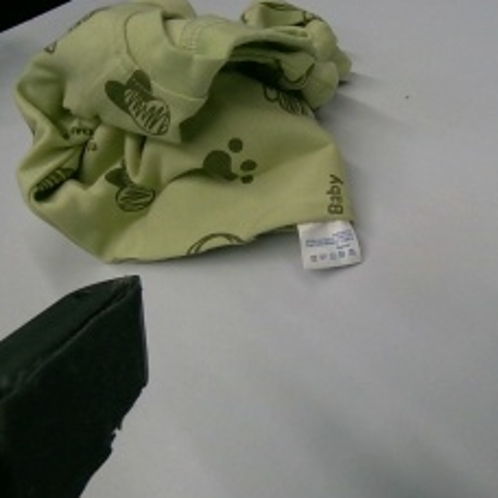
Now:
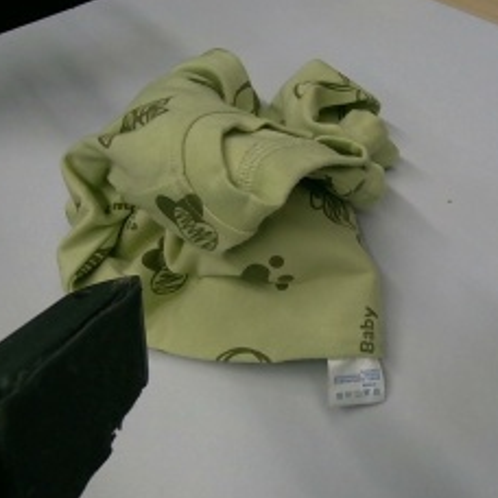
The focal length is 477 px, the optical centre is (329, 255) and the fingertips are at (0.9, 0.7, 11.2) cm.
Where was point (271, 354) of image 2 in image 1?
[241, 233]
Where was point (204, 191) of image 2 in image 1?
[149, 64]
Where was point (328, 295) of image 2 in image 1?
[292, 173]
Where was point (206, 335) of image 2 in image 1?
[175, 233]
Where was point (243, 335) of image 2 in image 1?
[211, 224]
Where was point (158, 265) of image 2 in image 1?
[123, 182]
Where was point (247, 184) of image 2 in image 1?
[191, 50]
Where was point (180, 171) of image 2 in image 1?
[124, 51]
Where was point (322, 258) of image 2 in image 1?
[281, 136]
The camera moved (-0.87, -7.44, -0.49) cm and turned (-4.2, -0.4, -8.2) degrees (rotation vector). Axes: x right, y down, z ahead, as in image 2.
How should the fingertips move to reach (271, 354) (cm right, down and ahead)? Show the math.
In image 1: (241, 233)
Lens distortion: small
With the camera's turn undone = (241, 233) rotated by (4.2, 0.4, 8.2) degrees = (250, 186)
Shift in y = 186 − 354 = -168 px
Pixels from centre = 186 − 255 = -69 px
Depth = (focal length × move down − pixels from centre × move ahead) / shift = (477 × (-7.44) − (-69) × (-0.49)) / (-168) = (-3548.88 − 33.81) / (-168) = -3582.69 / (-168) = 21.3 cm
Right of the camera = (x − centre x) × depth / focal length = (271 − 329) × 21.3 / 477 = -2.6 cm
Down from the camera = (y − centre y) × depth / focal length = (354 − 255) × 21.3 / 477 = 4.4 cm
Offset = (right, down, depth) − fingertips = (-2.6, 4.4, 21.3) − (0.9, 0.7, 11.2) = (-3.5, 3.7, 10.1) cm
Would the fingertips close on that exact spot? no
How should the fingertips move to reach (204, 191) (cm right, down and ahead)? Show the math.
In image 1: (149, 64)
Lens distortion: small
With the camera's turn undone = (149, 64) rotated by (4.2, 0.4, 8.2) degrees = (179, -2)
Shift in y = -2 − 191 = -193 px
Pixels from centre = -2 − 255 = -257 px
Depth = (focal length × move down − pixels from centre × move ahead) / shift = (477 × (-7.44) − (-257) × (-0.49)) / (-193) = (-3548.88 − 125.93) / (-193) = -3674.81 / (-193) = 19.0 cm
Right of the camera = (x − centre x) × depth / focal length = (204 − 329) × 19.0 / 477 = -5.0 cm
Down from the camera = (y − centre y) × depth / focal length = (191 − 255) × 19.0 / 477 = -2.5 cm
Offset = (right, down, depth) − fingertips = (-5.0, -2.5, 19.0) − (0.9, 0.7, 11.2) = (-5.9, -3.2, 7.8) cm
Would the fingertips close on that exact spot? no
